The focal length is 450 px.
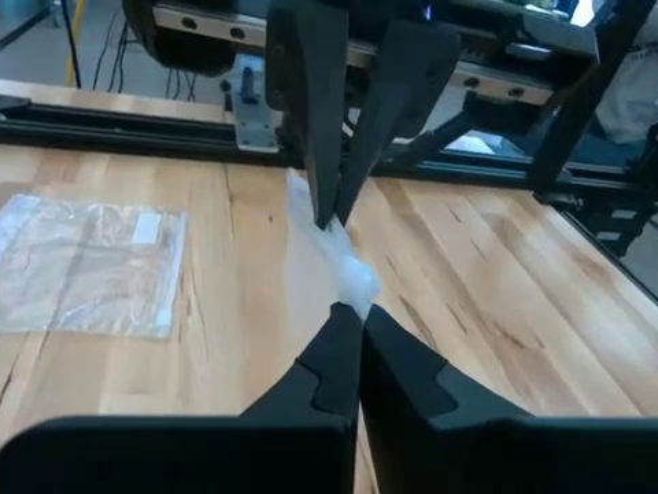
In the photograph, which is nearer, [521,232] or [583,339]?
[583,339]

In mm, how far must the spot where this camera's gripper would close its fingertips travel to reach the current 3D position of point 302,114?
90

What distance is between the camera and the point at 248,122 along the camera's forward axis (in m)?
0.579

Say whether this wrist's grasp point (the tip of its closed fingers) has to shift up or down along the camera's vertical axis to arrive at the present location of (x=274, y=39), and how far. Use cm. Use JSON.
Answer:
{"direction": "up", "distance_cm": 10.0}

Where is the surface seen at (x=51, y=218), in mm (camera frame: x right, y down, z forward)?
(-245, -25, 385)

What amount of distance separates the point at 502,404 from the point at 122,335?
0.299 metres

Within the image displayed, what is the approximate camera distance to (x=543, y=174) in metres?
0.645

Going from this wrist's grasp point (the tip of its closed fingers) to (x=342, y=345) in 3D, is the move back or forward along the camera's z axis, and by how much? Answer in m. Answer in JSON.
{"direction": "back", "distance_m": 0.028}

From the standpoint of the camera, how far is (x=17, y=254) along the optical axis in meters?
0.342

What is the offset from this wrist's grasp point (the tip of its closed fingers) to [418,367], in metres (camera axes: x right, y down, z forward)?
(0.007, -0.001, -0.037)

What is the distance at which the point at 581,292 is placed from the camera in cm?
47.0

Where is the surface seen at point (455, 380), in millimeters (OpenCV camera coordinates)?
(19, 21, 68)

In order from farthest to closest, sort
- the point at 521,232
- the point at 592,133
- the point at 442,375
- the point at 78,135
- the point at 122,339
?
the point at 592,133, the point at 521,232, the point at 78,135, the point at 122,339, the point at 442,375

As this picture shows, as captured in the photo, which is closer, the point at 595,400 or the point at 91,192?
the point at 595,400

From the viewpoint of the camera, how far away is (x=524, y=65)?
0.189 meters

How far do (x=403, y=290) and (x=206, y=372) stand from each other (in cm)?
19.6

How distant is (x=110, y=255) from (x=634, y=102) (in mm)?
1957

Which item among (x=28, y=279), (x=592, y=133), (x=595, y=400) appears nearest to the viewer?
(x=28, y=279)

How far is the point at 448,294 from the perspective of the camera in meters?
0.423

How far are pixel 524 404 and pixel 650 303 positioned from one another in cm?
25.2

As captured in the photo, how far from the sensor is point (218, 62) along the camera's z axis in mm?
205

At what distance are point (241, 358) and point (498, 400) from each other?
27.0 cm

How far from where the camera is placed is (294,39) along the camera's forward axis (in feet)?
0.528

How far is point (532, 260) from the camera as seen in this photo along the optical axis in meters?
0.504

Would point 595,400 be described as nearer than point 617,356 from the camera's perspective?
Yes

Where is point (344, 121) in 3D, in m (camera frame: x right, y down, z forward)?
(0.006, -0.047, 0.168)

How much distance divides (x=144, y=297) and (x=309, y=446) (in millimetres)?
335
